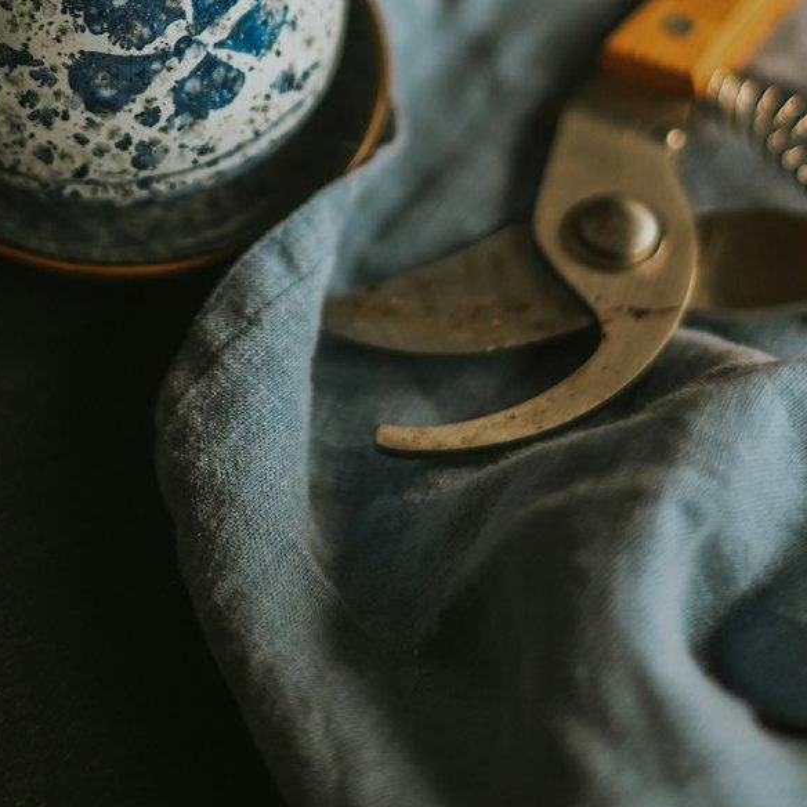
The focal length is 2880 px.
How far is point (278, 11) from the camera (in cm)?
50.3
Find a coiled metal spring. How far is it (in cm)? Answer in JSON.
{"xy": [788, 134], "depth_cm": 54.5}
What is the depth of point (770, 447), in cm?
46.3
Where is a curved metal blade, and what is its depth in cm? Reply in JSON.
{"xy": [604, 288], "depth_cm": 50.6}
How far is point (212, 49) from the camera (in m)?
0.495
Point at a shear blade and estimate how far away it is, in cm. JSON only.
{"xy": [547, 308], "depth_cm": 51.0}
